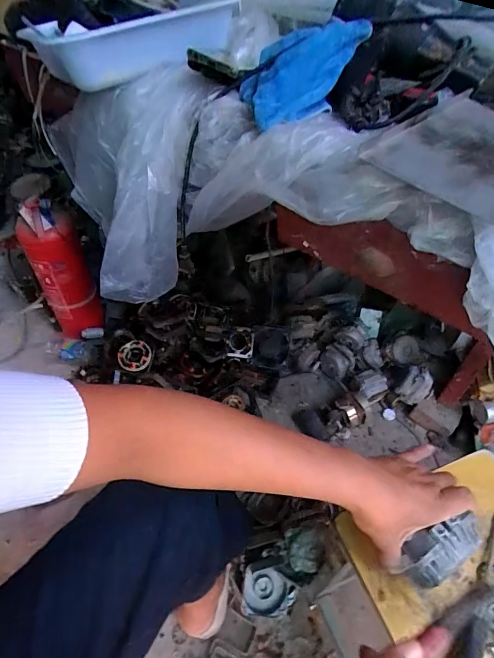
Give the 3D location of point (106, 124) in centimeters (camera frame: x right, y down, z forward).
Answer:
(-22.2, -32.4, 62.9)

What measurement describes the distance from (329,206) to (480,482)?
1.267 feet

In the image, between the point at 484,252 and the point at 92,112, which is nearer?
the point at 484,252

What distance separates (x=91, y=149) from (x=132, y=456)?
58.5 cm

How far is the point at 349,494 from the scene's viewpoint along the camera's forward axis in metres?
0.346

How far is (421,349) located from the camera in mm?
1088

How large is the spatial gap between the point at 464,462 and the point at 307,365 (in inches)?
22.44

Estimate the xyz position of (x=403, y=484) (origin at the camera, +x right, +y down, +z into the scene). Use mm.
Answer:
(145, 144, 367)

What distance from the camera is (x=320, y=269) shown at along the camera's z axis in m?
1.203

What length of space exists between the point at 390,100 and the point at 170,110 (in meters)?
0.299

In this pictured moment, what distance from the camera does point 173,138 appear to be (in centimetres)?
59.8

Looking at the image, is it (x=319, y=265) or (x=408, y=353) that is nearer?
(x=408, y=353)

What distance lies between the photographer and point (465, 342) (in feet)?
3.273

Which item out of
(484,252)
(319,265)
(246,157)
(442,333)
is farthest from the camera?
(319,265)

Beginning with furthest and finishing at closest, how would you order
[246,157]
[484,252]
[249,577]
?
[249,577], [246,157], [484,252]

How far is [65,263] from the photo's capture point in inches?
37.08

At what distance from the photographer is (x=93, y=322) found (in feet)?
3.714

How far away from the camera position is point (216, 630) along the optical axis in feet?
2.396

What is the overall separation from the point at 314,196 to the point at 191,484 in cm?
36.1

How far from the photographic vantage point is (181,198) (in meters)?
0.643

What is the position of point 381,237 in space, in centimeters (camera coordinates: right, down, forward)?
(16.7, -11.5, 49.5)

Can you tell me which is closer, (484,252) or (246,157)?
(484,252)

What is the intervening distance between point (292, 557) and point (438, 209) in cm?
57.5
